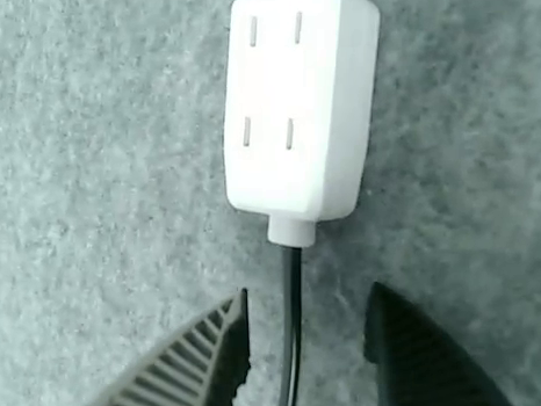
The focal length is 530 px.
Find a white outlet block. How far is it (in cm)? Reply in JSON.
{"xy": [300, 102], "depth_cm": 11.9}
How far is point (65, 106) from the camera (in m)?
0.22
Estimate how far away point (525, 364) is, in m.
0.11
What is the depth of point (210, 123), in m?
0.17
